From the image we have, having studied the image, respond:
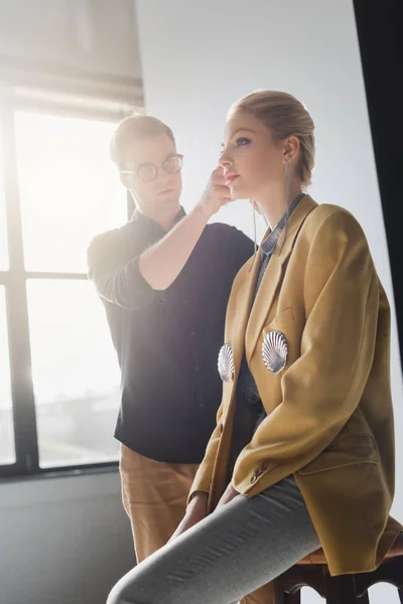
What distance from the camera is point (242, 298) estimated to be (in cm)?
120

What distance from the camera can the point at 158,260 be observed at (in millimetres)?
1411

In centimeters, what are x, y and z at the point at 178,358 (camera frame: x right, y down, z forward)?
(-5, 13, 152)

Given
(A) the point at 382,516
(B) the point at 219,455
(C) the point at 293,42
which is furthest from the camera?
(C) the point at 293,42

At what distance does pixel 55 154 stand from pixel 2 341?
0.72m

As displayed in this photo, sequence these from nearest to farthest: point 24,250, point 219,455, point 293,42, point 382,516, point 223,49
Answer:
point 382,516
point 219,455
point 293,42
point 223,49
point 24,250

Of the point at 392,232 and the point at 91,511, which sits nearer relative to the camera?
the point at 392,232

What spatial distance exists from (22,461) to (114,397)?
39 centimetres

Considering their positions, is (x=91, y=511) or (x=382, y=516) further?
(x=91, y=511)

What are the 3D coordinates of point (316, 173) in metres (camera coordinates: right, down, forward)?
(0.25, -0.28, 1.48)

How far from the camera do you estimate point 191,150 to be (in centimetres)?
208

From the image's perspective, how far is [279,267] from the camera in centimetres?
110

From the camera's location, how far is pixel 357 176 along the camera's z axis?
1347 mm

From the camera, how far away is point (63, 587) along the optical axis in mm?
2123

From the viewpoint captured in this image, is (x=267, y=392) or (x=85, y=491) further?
(x=85, y=491)

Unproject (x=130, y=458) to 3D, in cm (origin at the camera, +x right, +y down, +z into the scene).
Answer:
(-15, 34, 147)

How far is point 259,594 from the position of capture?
1.25 m

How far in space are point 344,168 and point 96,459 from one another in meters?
1.46

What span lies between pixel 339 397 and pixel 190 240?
562 mm

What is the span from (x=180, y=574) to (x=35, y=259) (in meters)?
1.71

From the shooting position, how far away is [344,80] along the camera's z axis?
138cm

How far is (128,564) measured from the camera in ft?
7.27

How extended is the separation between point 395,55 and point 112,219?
4.93ft
